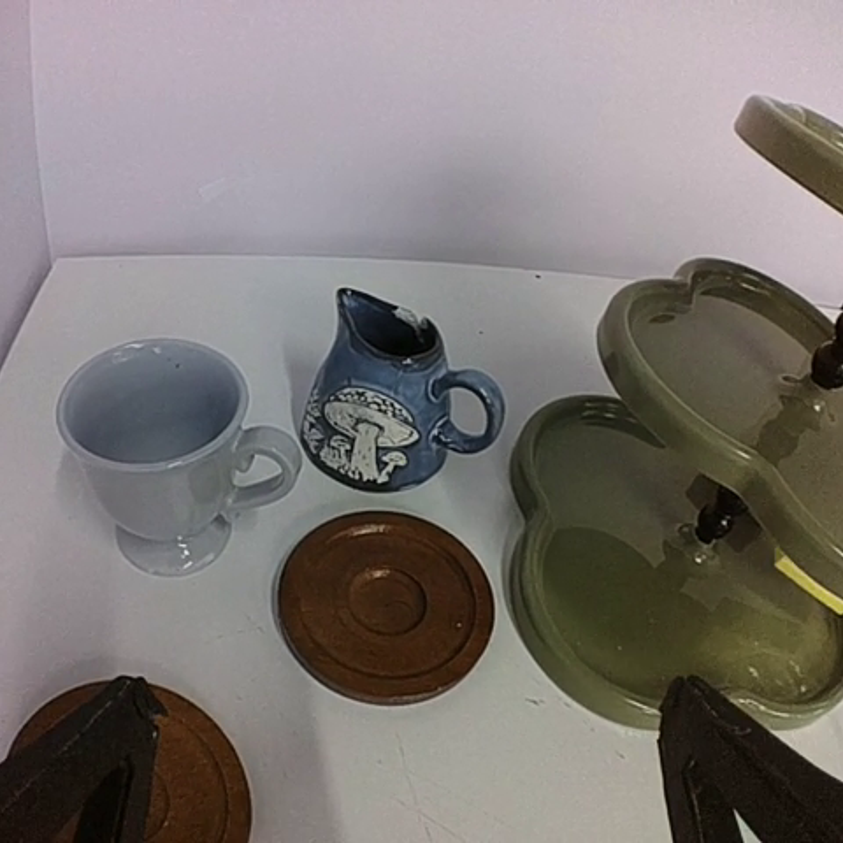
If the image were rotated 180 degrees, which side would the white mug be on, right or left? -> right
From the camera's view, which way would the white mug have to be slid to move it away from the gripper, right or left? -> left
